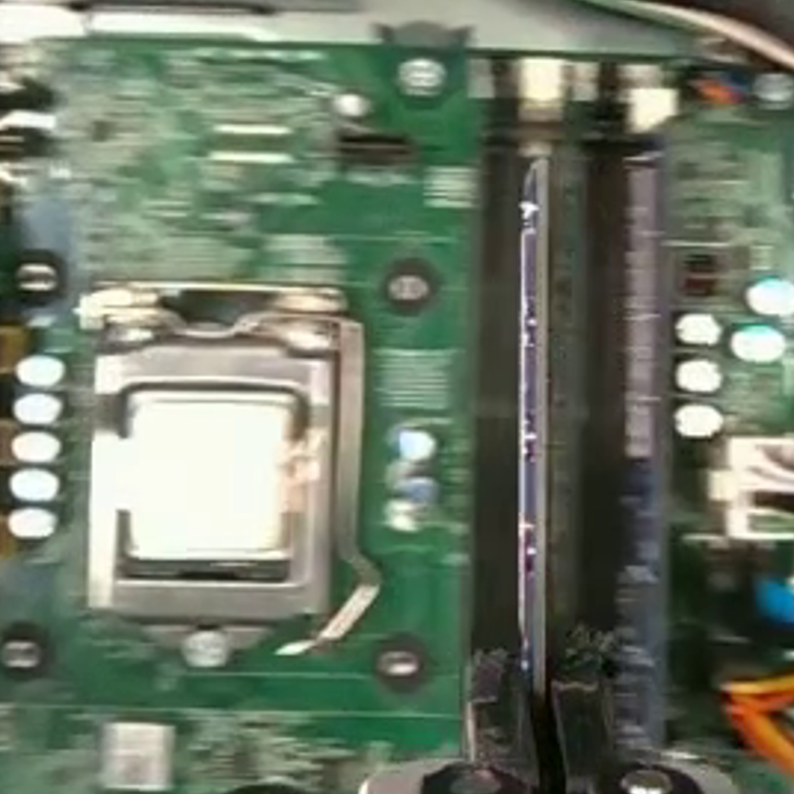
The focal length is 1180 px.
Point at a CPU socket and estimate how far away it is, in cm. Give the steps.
Location: (229, 389)
Endpoints: (227, 287), (231, 622)
Span in pixels = √((231 − 227)² + (622 − 287)²) = 335 px
Actual span ≈ 6.6 cm
Depth = focal length × actual span / span in pixels = 1180 × 6.6 / 335 = 23.2 cm
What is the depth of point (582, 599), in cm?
23.0
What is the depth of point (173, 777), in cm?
23.4
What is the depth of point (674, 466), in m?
0.233
